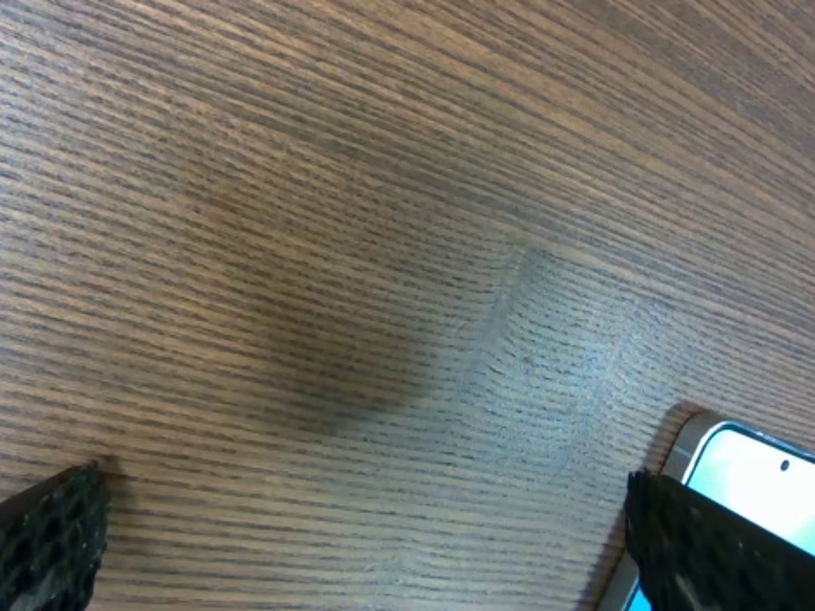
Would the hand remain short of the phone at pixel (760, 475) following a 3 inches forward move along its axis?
No.
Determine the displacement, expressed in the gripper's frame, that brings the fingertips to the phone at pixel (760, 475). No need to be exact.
Right by 11 centimeters / down by 4 centimeters / forward by 5 centimeters.
